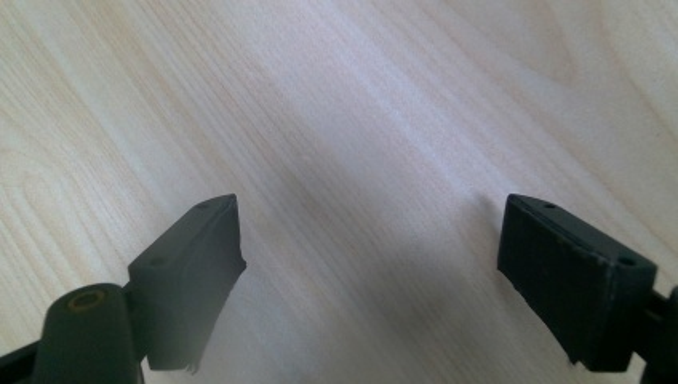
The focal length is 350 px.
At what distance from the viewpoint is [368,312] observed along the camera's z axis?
0.113m

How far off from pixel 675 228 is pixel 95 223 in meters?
0.189

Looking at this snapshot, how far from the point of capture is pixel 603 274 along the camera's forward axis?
0.062 metres

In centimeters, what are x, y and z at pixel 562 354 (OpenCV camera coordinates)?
(6.9, 5.0, 10.6)

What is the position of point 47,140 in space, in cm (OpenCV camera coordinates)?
(-10.6, -1.9, 12.5)

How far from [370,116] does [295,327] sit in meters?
0.074

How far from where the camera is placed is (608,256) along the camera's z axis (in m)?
0.062

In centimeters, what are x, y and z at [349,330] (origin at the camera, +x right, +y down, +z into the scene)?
(0.4, 4.5, 11.3)

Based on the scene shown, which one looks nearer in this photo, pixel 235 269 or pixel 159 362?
pixel 159 362

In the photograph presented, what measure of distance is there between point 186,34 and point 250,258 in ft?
0.265

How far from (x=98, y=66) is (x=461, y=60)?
0.126 meters

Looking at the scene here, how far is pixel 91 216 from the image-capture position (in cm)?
12.3

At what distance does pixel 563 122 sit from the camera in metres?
0.108

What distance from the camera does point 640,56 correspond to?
4.17 inches

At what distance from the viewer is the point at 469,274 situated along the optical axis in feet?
0.360

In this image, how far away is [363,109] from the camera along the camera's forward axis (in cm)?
11.4

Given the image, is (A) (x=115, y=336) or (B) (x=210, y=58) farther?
(B) (x=210, y=58)

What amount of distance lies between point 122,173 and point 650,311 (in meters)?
0.148

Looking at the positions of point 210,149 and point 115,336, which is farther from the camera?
point 210,149

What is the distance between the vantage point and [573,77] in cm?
10.8

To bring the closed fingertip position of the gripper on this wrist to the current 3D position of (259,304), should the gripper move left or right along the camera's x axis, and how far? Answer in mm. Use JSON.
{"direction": "left", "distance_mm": 35}

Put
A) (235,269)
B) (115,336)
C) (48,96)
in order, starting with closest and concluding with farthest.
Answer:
(115,336)
(235,269)
(48,96)

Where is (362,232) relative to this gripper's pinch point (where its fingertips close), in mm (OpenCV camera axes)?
(-1, 7, 1)

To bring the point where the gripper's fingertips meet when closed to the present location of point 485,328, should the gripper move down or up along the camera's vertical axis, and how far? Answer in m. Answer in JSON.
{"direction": "down", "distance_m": 0.037}

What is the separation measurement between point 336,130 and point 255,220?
0.040m

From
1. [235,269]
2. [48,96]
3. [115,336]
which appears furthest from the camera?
[48,96]

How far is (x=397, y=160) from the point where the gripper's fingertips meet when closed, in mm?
19
